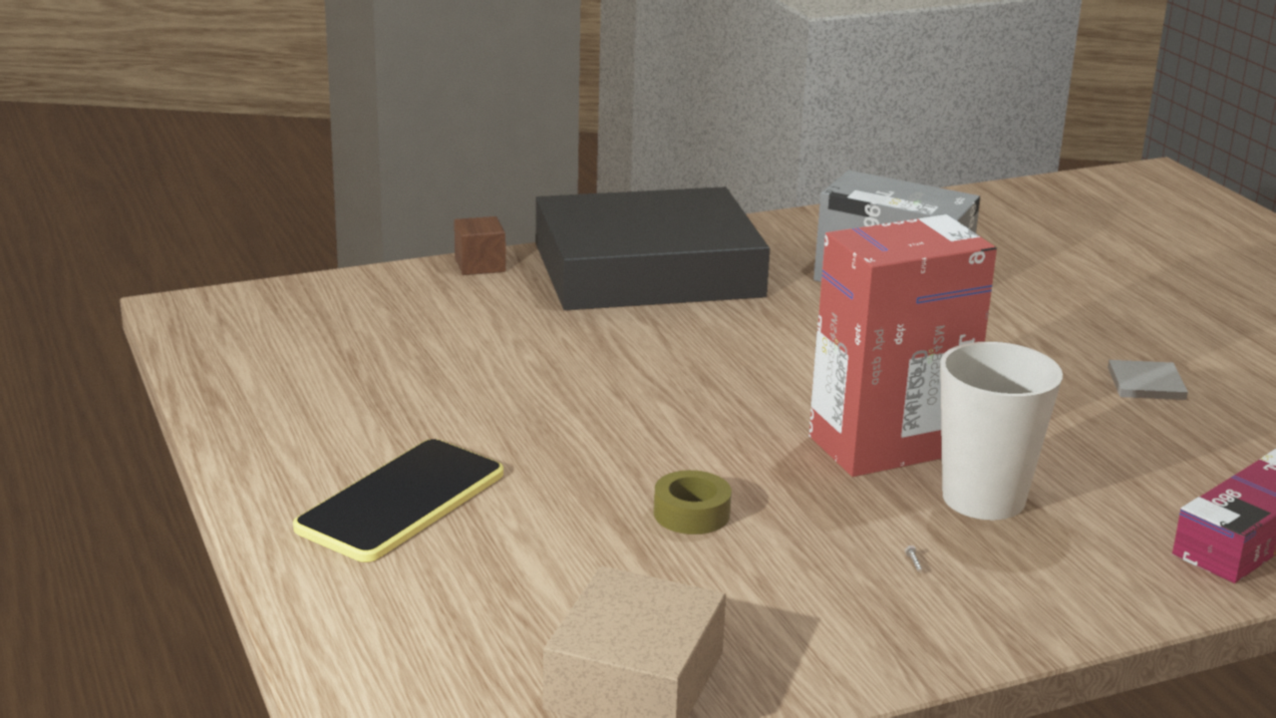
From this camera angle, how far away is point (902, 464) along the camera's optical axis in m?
1.24

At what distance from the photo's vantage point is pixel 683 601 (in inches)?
39.78

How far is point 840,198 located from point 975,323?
11.70 inches

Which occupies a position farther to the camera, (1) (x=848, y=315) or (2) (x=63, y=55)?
(2) (x=63, y=55)

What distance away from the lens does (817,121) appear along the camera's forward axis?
2806mm

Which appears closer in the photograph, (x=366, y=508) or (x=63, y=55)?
(x=366, y=508)

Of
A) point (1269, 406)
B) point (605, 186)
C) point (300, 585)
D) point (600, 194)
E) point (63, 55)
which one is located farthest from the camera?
point (63, 55)

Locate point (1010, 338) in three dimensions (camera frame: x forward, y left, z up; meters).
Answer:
(1.431, -0.298, 0.016)

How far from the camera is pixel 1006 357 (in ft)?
3.92

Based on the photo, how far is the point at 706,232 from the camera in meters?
1.49

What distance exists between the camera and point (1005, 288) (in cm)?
151.9

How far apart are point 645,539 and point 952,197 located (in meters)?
0.49

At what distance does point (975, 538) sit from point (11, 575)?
1749mm

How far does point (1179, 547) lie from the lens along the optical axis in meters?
1.14

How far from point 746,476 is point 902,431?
0.11m

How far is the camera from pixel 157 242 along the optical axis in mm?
3581

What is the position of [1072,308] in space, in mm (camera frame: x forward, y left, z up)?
(1486, -361, 42)
